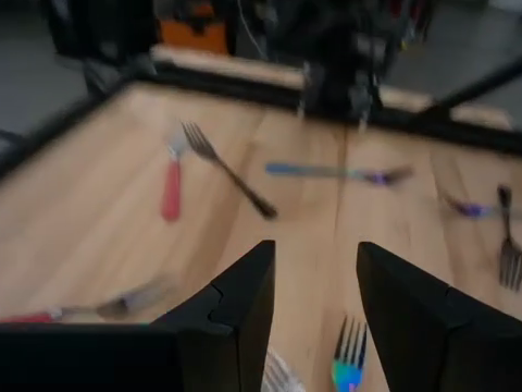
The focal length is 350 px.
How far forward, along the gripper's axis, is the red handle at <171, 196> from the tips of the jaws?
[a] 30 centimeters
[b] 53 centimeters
a
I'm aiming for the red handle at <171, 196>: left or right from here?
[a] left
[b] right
a
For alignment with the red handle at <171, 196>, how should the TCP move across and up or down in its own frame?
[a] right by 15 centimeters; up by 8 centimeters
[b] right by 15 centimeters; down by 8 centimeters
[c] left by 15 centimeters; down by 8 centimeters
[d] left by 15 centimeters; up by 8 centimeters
c
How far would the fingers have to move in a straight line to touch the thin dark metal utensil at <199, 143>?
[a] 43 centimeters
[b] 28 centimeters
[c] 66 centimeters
a
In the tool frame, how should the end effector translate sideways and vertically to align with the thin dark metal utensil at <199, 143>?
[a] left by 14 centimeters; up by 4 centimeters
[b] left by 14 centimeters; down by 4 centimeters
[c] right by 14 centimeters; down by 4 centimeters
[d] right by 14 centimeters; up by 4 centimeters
b
